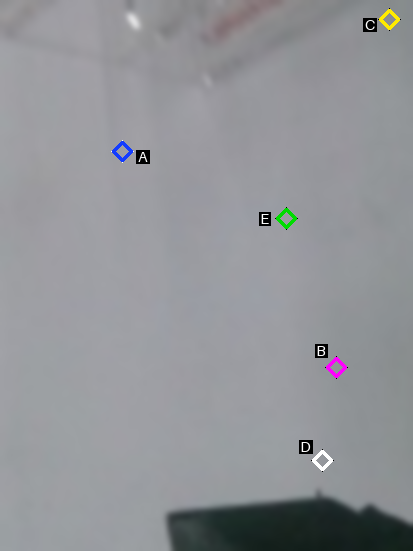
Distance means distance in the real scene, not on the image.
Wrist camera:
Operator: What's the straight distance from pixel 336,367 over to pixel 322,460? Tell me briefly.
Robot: Straight line: 0.025 meters.
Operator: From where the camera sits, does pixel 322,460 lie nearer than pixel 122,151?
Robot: Yes.
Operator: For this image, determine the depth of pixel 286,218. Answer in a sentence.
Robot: The camera is 0.215 meters from pixel 286,218.
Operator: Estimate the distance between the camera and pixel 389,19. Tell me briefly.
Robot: 0.192 meters or so.
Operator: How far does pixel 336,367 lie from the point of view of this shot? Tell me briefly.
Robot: 0.201 meters from the camera.
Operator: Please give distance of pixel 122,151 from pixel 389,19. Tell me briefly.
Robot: About 0.109 meters apart.
